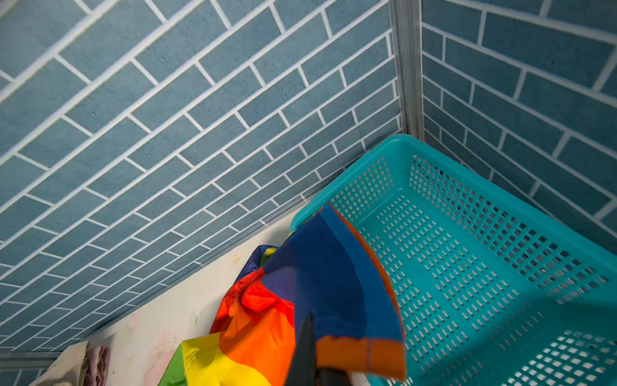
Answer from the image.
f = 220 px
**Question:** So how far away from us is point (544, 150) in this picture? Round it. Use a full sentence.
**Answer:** From where the picture was taken, point (544, 150) is about 26 centimetres away.

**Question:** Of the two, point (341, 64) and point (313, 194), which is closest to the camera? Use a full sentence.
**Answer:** Between point (341, 64) and point (313, 194), the one that comes first in depth is point (341, 64).

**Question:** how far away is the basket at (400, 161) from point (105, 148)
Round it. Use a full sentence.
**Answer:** Point (105, 148) and the basket at (400, 161) sit about 49 centimetres from each other.

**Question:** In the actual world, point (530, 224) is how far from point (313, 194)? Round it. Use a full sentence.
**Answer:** The direct distance between point (530, 224) and point (313, 194) works out to 40 centimetres.

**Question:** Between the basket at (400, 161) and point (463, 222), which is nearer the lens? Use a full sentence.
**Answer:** In the depth comparison of point (463, 222) and the basket at (400, 161), the closer one is point (463, 222).

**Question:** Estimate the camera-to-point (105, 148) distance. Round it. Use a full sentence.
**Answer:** Along the camera's viewing axis, point (105, 148) is 33 centimetres out.

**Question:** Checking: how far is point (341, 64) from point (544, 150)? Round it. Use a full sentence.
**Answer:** Measured in 3D, the distance from point (341, 64) to point (544, 150) is 30 centimetres.

